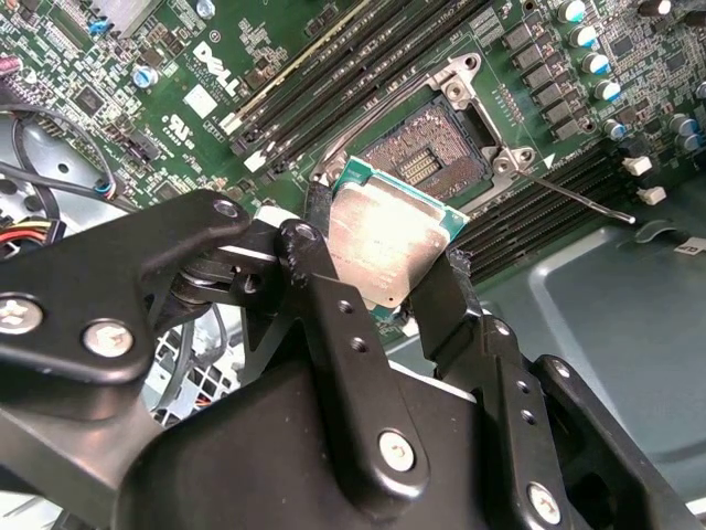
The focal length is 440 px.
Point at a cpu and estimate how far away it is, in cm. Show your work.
Pixel: (389, 232)
Opposite edges: (329, 206), (430, 265)
Size in the image = √((430 − 329)² + (265 − 206)²) = 117 px
Physical size ≈ 4.1 cm
Distance = focal length × physical size / size in the image = 440 × 4.1 / 117 = 15.4 cm
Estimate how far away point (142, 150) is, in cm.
23.0
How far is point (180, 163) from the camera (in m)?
0.236
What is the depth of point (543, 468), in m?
0.076
